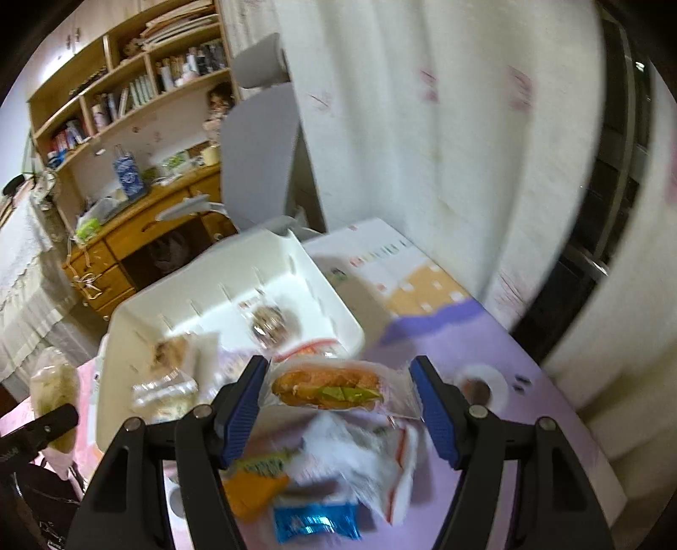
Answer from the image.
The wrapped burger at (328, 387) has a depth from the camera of 3.6in.
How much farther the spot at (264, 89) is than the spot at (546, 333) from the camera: 15.1in.
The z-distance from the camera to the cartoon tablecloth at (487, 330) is 10.9in.
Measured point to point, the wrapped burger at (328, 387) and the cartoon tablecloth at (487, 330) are 10.3in apart.
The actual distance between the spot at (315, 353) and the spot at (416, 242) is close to 9.7in.
